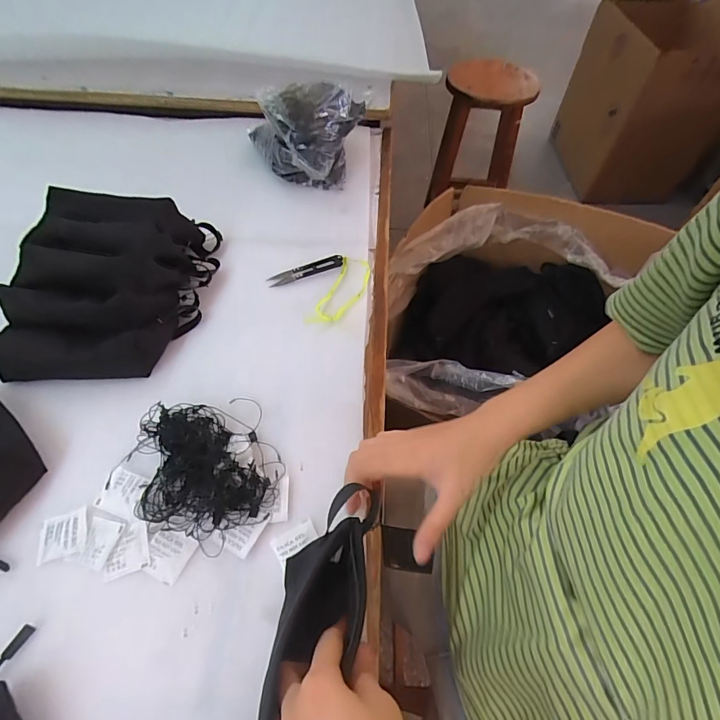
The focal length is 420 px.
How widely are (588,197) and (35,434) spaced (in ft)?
7.567

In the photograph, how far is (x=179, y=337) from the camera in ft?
1.637

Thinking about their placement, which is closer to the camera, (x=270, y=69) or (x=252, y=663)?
(x=252, y=663)

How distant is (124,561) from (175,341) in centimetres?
23.7

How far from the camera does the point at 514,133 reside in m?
1.428

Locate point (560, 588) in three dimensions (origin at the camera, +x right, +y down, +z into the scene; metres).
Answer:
(0.138, 0.157, 0.291)

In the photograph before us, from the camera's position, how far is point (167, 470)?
0.397 metres

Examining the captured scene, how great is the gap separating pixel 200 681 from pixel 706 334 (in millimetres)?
412

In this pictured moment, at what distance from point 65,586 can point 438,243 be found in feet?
2.549

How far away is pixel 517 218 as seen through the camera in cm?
98.9

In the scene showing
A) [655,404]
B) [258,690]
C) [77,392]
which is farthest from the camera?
[77,392]

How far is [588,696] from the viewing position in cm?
26.5

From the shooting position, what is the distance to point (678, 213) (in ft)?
5.625

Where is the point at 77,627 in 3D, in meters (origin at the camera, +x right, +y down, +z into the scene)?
(-0.227, 0.215, 0.338)

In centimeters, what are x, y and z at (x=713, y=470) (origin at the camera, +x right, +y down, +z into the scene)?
(17.5, 5.5, 20.9)

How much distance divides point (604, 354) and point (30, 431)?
0.560 metres

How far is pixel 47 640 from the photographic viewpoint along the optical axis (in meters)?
0.333

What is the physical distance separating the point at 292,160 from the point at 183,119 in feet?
0.931

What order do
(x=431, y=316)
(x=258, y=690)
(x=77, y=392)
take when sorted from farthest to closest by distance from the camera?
(x=431, y=316) > (x=77, y=392) > (x=258, y=690)

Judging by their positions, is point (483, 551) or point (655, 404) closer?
point (655, 404)

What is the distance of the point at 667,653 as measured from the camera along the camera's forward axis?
0.720ft

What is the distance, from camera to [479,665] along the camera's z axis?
34.3 centimetres
